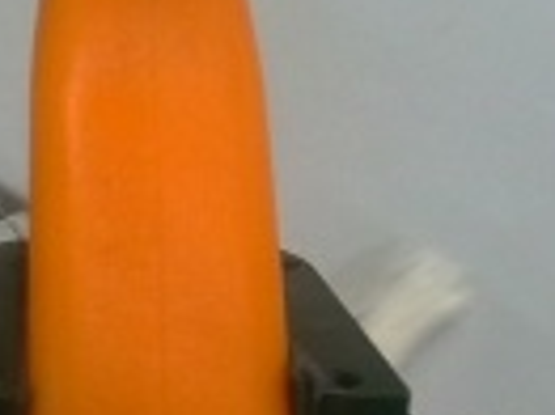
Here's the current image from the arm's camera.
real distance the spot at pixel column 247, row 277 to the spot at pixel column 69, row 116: 2.3 centimeters
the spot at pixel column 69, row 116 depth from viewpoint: 8.9 centimeters
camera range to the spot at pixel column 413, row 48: 24.5 centimeters
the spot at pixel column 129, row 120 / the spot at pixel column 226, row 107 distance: 1.0 centimeters
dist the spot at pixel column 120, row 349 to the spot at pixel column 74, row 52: 3.1 centimeters
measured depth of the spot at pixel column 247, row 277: 8.7 centimeters
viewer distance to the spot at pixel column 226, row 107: 9.3 centimeters
